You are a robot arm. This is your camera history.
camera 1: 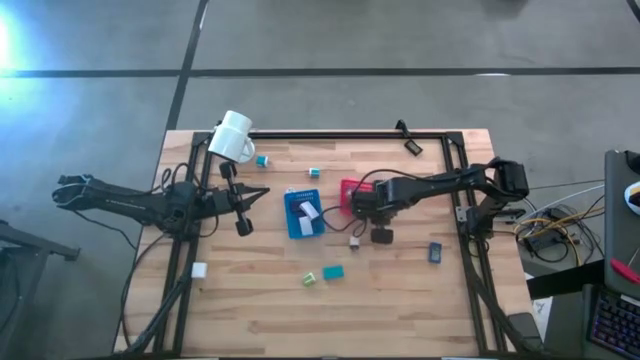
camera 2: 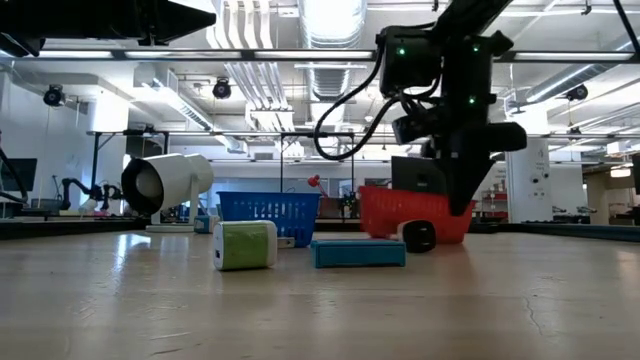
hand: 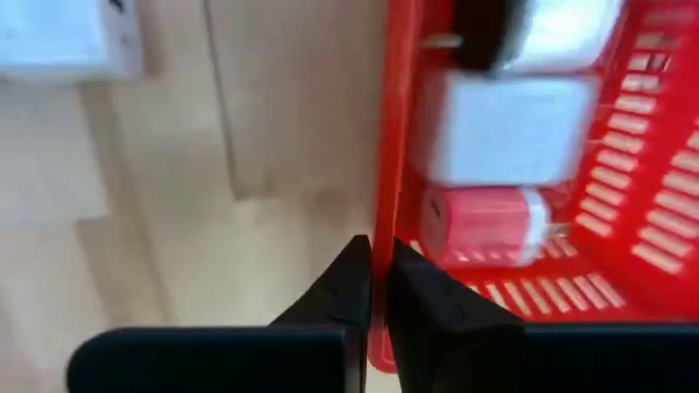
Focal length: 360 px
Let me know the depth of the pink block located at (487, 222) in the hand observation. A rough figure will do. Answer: 12 cm
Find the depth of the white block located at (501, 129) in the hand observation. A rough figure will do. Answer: 11 cm
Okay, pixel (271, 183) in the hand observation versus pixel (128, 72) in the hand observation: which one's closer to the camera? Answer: pixel (128, 72) in the hand observation
